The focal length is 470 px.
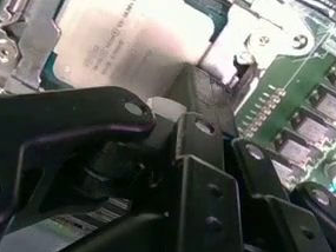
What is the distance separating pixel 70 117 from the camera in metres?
0.098

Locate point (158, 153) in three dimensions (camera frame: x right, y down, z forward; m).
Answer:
(-0.002, 0.007, 0.115)

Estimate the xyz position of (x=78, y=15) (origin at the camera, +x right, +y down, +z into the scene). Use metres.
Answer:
(-0.028, -0.034, 0.144)

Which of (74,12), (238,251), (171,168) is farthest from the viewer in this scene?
(74,12)

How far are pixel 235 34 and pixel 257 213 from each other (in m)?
0.064

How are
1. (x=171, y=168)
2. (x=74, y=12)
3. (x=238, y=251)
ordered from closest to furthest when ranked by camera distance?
(x=238, y=251), (x=171, y=168), (x=74, y=12)

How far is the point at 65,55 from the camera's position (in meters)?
0.150

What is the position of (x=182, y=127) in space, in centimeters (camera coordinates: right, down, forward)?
(0.4, 0.0, 12.0)

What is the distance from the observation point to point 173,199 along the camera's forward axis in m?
0.091

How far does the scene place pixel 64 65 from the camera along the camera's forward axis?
5.97 inches

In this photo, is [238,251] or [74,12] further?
[74,12]

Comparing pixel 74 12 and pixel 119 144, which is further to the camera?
pixel 74 12

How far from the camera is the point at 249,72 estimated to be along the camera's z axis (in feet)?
0.518

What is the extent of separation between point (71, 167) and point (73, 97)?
17mm

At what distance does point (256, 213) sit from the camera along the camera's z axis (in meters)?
0.106

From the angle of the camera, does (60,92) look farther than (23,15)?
No

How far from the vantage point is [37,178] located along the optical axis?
0.316ft

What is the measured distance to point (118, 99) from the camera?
0.115 meters

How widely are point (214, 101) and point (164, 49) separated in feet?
0.076

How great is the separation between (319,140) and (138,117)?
0.088m

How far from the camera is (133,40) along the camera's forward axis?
0.147 m

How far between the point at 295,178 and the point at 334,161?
1.6cm
